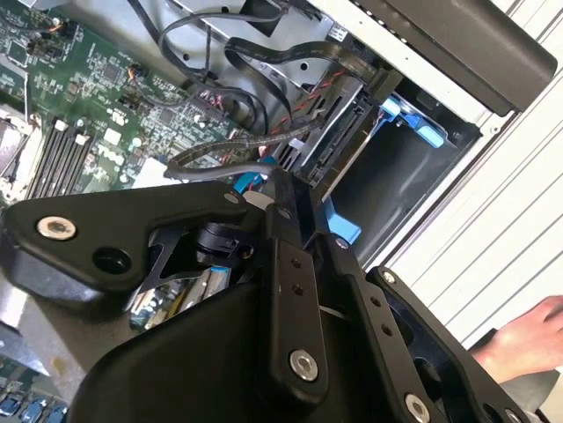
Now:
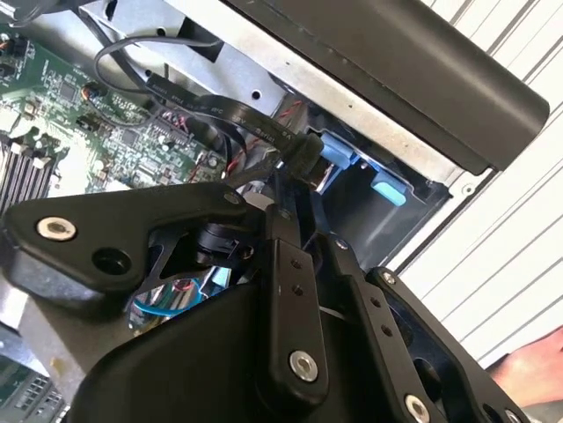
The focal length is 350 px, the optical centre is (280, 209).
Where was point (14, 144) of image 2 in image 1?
[59, 122]
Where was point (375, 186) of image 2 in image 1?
[418, 130]
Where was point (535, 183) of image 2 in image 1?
[525, 158]
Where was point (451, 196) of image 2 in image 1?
[481, 135]
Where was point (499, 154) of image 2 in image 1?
[520, 98]
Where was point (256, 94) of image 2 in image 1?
[304, 66]
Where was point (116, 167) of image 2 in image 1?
[151, 145]
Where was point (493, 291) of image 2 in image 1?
[490, 259]
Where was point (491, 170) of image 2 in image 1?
[513, 112]
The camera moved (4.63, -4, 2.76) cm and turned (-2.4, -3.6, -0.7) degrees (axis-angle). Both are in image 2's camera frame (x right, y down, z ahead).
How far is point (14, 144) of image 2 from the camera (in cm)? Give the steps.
In image 1: (59, 122)
Lens distortion: small
Corrected for the turn = (59, 122) rotated by (2.4, 3.6, 0.7) degrees = (87, 107)
Disparity in x = 87 − 14 = 73 px
Pixels from centre = 87 − 280 = -193 px
Depth = (focal length × move right − pixels from centre × move ahead) / disparity = (350 × 4.63 − (-193) × 2.76) / 73 = (1620.5 − (-532.68)) / 73 = 2153.18 / 73 = 29.5 cm
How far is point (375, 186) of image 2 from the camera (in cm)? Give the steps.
In image 1: (418, 130)
Lens distortion: small
Corrected for the turn = (418, 130) rotated by (2.4, 3.6, 0.7) degrees = (447, 114)
Disparity in x = 447 − 375 = 72 px
Pixels from centre = 447 − 280 = 167 px
Depth = (focal length × move right − pixels from centre × move ahead) / disparity = (350 × 4.63 − 167 × 2.76) / 72 = (1620.5 − 460.92) / 72 = 1159.58 / 72 = 16.1 cm
